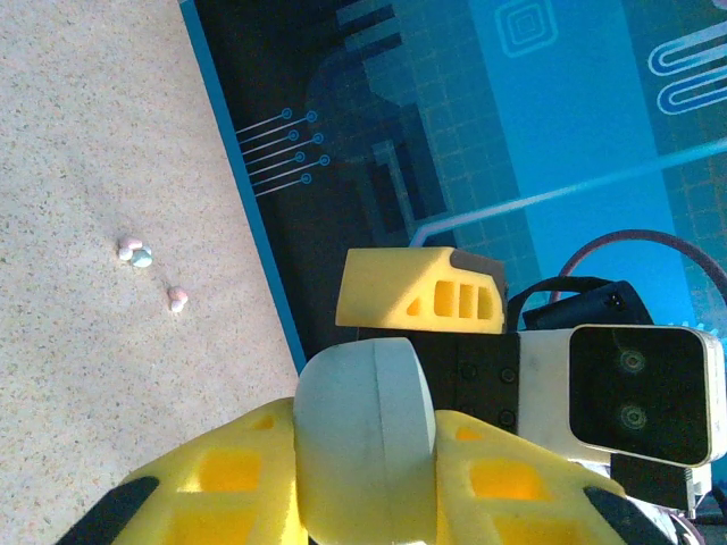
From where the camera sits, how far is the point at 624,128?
0.623 meters

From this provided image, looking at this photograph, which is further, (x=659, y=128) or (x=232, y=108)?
(x=232, y=108)

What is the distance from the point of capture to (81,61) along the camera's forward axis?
0.439 meters

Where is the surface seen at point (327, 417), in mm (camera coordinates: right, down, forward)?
(-6, 25, 77)

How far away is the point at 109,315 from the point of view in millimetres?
391

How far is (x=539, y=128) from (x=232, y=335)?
0.523 meters

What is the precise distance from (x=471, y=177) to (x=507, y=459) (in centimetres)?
64.7

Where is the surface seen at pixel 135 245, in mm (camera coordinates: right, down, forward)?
(-221, -25, 427)

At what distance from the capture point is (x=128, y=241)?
0.423m

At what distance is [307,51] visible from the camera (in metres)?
0.701

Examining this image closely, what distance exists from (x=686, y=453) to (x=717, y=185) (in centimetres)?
64.2

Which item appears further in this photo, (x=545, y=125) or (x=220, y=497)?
(x=545, y=125)

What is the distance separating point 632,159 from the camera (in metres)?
0.626

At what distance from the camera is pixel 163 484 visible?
6.3cm

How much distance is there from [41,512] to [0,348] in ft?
0.376

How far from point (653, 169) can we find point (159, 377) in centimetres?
68.8

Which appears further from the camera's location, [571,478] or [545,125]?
[545,125]

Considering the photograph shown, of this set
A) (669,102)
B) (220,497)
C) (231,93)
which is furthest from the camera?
(231,93)

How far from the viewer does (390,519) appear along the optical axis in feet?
0.236

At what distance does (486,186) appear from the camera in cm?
67.4

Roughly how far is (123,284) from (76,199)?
0.086 metres

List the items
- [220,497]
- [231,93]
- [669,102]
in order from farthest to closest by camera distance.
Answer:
[231,93] → [669,102] → [220,497]

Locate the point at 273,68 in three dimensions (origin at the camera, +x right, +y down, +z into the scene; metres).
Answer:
(-0.147, -0.331, 0.717)
